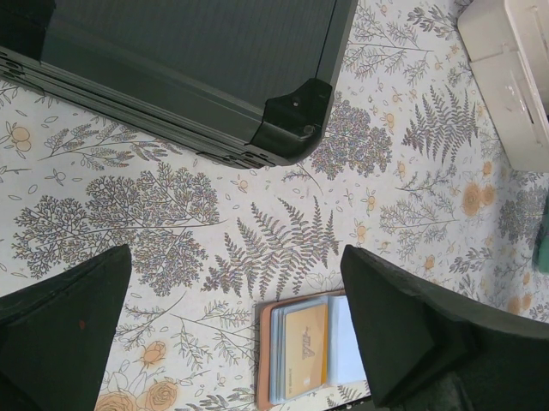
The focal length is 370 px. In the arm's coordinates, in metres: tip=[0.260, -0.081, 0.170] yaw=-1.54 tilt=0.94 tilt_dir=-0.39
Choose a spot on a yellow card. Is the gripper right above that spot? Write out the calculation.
Yellow card: at (306, 321)
Where the gripper would land: (141, 226)
Offset right in the image: about 0.155 m
Offset up in the image: about -0.099 m
Image right, in the arm's axes = (cos(yaw), sin(yaw)) = (cos(-1.54), sin(-1.54)) = (0.031, -1.000)
Image up, in the arm's axes = (-sin(yaw), cos(yaw)) = (1.000, 0.031)
Move = offset right * image right + offset up * image up = 0.155 * (0.031, -1.000) + (-0.099) * (1.000, 0.031) = (-0.094, -0.158) m
Target = tip + move = (0.260, -0.081) + (-0.094, -0.158) = (0.166, -0.239) m
Length of the move = sqrt((-0.094)^2 + (-0.158)^2) = 0.184 m
Lined up (within 0.02 m)? 0.184 >= 0.02, so no
